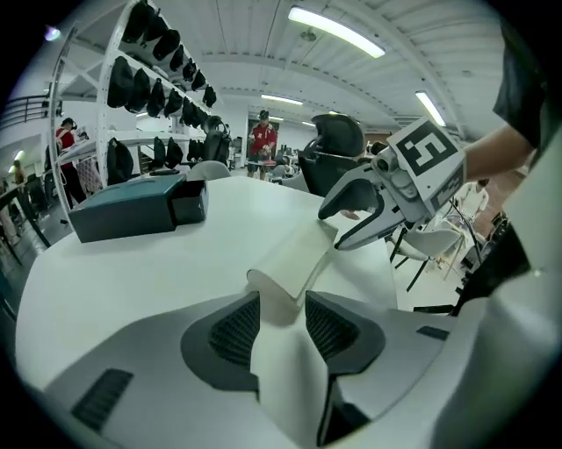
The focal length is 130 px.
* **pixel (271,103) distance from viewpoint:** 141 inches
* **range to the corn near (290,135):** not in the image
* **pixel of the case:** (299,258)
